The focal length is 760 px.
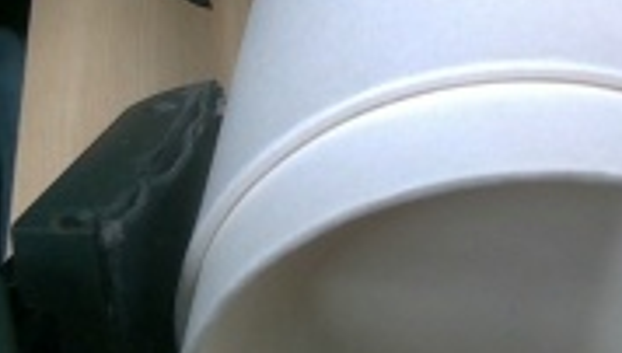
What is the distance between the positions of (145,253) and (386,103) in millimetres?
28

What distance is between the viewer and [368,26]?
0.069 metres

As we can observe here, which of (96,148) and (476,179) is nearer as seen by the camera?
(476,179)

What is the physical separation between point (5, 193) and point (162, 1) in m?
0.092

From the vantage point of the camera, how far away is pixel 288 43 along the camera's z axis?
7.6cm

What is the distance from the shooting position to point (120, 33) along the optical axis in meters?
0.300

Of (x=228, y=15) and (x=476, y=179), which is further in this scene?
(x=228, y=15)

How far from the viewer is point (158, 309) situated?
0.255 feet

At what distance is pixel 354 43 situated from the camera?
6.8 centimetres

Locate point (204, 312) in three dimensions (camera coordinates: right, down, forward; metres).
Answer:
(-0.008, 0.011, 0.065)

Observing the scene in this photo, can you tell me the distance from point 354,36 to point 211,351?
3.1cm

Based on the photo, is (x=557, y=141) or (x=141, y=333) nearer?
(x=557, y=141)

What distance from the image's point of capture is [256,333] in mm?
74

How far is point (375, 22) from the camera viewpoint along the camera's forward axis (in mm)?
69

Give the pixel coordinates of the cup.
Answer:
(504, 197)

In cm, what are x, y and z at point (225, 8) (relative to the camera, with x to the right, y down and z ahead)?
(-3.2, -6.4, 29.1)

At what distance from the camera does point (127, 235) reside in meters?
0.071
